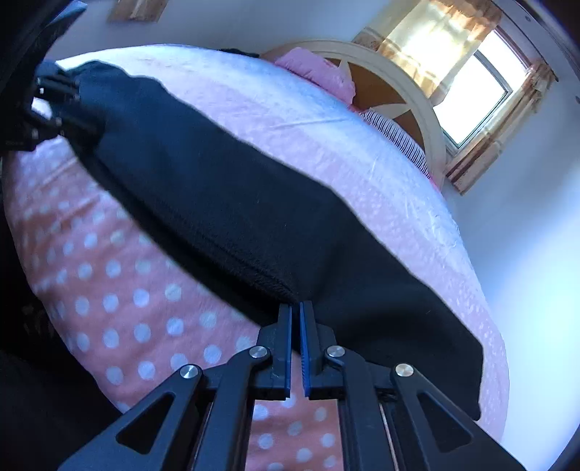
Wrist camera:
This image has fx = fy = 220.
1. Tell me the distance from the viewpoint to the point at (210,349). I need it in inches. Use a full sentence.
The range from the camera to the point at (210,349) is 4.1 inches.
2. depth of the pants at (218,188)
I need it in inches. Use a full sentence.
Looking through the camera, the pants at (218,188) are about 6.4 inches away.
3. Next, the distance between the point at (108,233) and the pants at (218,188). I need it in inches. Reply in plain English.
Straight-line distance, the point at (108,233) to the pants at (218,188): 3.5 inches.
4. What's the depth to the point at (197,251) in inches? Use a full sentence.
The estimated depth of the point at (197,251) from the camera is 5.2 inches.
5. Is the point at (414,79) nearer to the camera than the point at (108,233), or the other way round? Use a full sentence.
Of the point at (414,79) and the point at (108,233), the one nearer the lens is the point at (108,233).
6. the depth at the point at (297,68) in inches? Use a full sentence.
The range from the camera to the point at (297,68) is 42.9 inches.
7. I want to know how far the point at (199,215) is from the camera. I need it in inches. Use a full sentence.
In this image, the depth of the point at (199,215) is roughly 5.6 inches.
